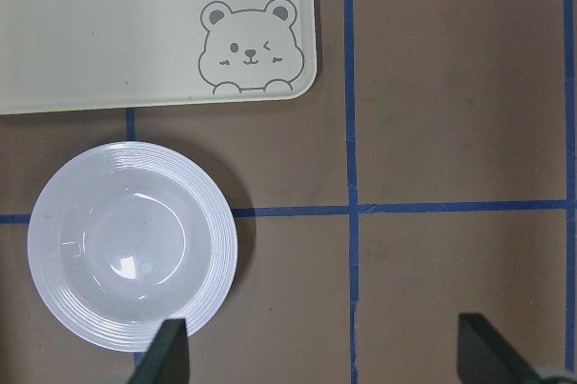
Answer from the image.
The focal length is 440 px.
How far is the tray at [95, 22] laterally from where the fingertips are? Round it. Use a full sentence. Measured sideways from the fingers, the position of the tray at [95, 22] is 22 cm left.
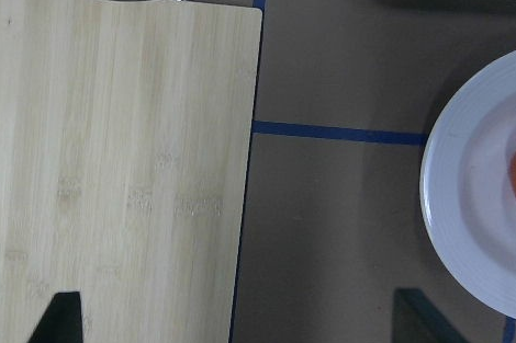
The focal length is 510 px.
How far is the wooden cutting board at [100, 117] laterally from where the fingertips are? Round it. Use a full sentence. Measured sideways from the fingers, the position of the wooden cutting board at [100, 117] is 9 cm left.
